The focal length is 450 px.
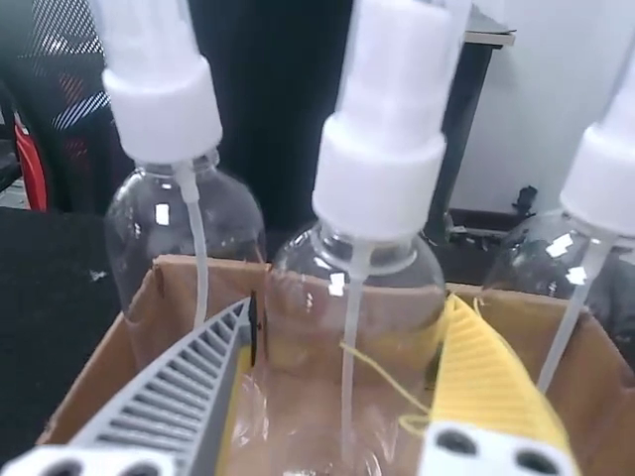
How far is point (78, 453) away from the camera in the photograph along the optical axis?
7.2 centimetres

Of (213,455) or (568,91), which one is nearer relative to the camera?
(213,455)

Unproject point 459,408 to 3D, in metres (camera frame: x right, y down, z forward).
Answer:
(0.031, 0.036, 0.092)

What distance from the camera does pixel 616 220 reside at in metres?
0.10

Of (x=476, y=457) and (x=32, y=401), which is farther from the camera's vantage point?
(x=32, y=401)

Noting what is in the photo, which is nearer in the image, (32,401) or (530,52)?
(32,401)

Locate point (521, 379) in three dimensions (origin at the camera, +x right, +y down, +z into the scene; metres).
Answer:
(0.046, 0.031, 0.096)

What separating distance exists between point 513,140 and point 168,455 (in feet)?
5.50

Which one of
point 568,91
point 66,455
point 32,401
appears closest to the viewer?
point 66,455

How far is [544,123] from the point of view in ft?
4.85

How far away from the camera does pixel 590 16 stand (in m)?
1.29

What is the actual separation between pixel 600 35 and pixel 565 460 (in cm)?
158.4

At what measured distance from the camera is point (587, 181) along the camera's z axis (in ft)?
0.33

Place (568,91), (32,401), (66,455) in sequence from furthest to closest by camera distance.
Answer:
(568,91), (32,401), (66,455)

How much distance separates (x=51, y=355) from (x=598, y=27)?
158.0 cm

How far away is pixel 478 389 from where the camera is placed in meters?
0.10

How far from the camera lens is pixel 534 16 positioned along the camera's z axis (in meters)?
1.36

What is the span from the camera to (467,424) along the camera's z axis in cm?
8.8

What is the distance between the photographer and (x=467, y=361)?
10.3 cm

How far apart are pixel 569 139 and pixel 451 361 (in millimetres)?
1616

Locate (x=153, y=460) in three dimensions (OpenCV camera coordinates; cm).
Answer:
(-2.4, 3.7, 7.3)

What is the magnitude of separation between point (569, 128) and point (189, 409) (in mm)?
1648

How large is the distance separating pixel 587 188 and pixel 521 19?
1547mm
